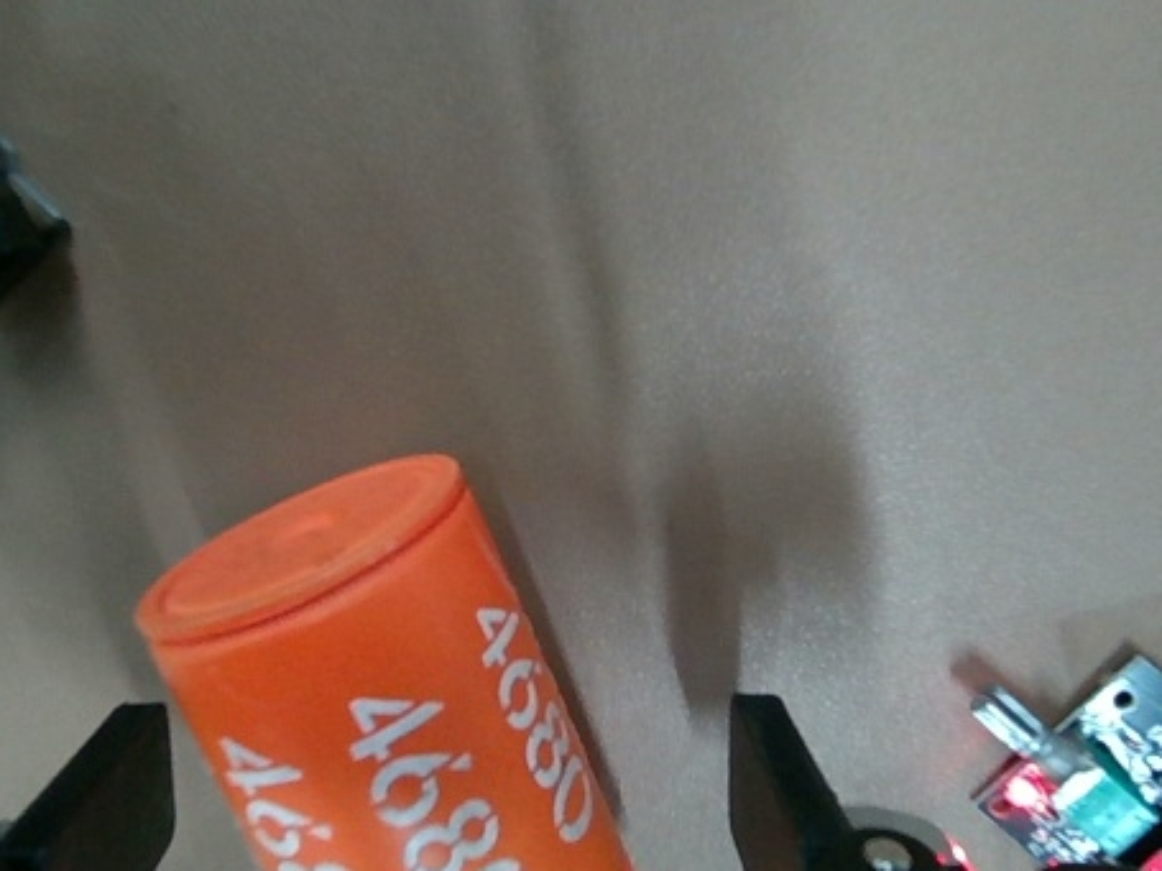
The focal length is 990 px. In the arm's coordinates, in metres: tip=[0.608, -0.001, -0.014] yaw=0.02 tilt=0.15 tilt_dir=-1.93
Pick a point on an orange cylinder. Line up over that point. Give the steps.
Orange cylinder: pixel (346, 647)
Where the gripper would land: (454, 725)
Gap right in the picture ≈ -0.006 m
Gap up in the picture ≈ 0.039 m
Picture right, in the arm's axes = (cos(yaw), sin(yaw)) = (cos(0.02), sin(0.02)) = (1.000, 0.020)
Picture up, in the arm's axes = (-sin(yaw), cos(yaw)) = (-0.020, 1.000)
Move = gap right * picture right + gap up * picture up = -0.006 * (1.000, 0.020) + 0.039 * (-0.020, 1.000) = (-0.007, 0.039) m
Target = tip + move = (0.608, -0.001) + (-0.007, 0.039) = (0.601, 0.038) m
Distance to move = sqrt((-0.007)^2 + 0.039^2) = 0.040 m
Lined up already (within 0.02 m)? 0.040 >= 0.02, so no
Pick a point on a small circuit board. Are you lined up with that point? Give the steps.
Small circuit board: pixel (1140, 780)
Where the gripper would land: (454, 725)
Gap right in the picture ≈ 0.106 m
Gap up in the picture ≈ -0.001 m
Picture right, in the arm's axes = (cos(yaw), sin(yaw)) = (cos(0.02), sin(0.02)) = (1.000, 0.020)
Picture up, in the arm's axes = (-sin(yaw), cos(yaw)) = (-0.020, 1.000)
Move = gap right * picture right + gap up * picture up = 0.106 * (1.000, 0.020) + (-0.001) * (-0.020, 1.000) = (0.106, 0.001) m
Target = tip + move = (0.608, -0.001) + (0.106, 0.001) = (0.714, 0.000) m
Distance to move = sqrt(0.106^2 + 0.001^2) = 0.106 m
Lined up (within 0.02 m)? 0.106 >= 0.02, so no
